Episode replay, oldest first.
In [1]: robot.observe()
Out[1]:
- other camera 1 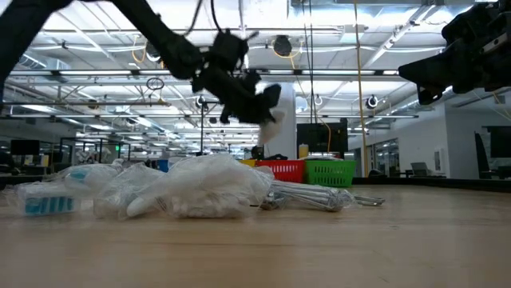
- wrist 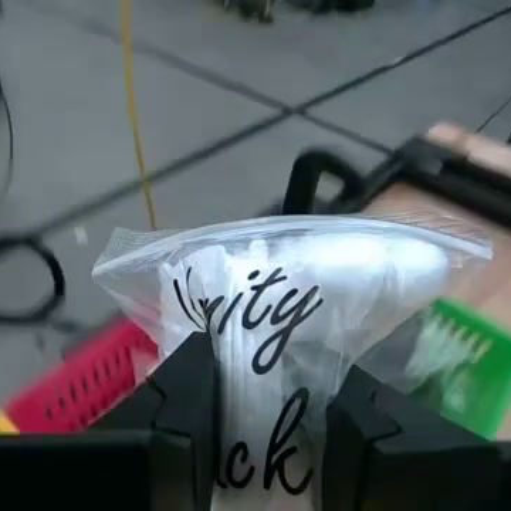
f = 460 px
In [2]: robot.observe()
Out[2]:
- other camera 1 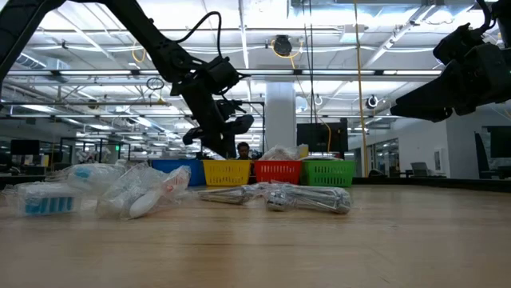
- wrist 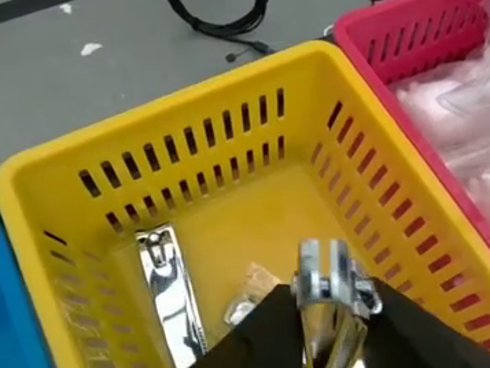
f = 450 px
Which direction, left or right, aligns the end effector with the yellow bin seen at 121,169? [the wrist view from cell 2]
Left.
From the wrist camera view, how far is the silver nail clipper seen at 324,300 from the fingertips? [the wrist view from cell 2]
About 0.023 metres.
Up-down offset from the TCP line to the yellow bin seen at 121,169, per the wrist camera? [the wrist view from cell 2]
Up by 0.019 metres.
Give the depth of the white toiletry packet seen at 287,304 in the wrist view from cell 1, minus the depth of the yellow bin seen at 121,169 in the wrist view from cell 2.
-0.054 metres.
